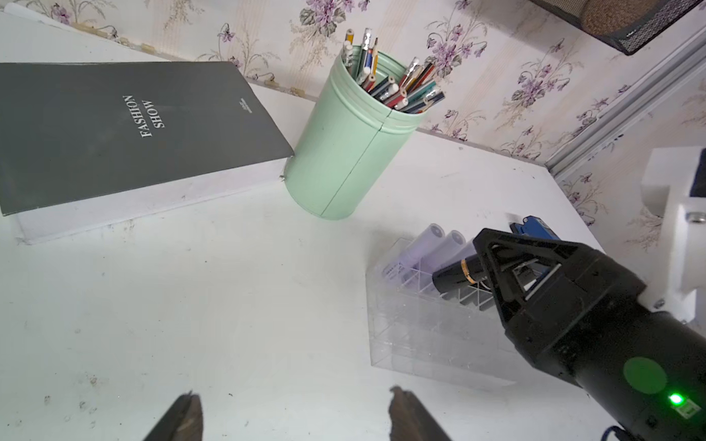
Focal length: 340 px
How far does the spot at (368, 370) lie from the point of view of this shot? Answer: The range from the camera to the spot at (368, 370) is 0.339 metres.
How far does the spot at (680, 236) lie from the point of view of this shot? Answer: The range from the camera to the spot at (680, 236) is 0.208 metres.
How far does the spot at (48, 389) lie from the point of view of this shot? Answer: The range from the camera to the spot at (48, 389) is 0.206 metres.
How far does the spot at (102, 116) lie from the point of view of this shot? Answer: The range from the camera to the spot at (102, 116) is 0.294 metres.
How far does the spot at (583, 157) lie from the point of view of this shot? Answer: The range from the camera to the spot at (583, 157) is 0.873 metres.
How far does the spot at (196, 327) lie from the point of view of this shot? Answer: The range from the camera to the spot at (196, 327) is 0.277 metres.
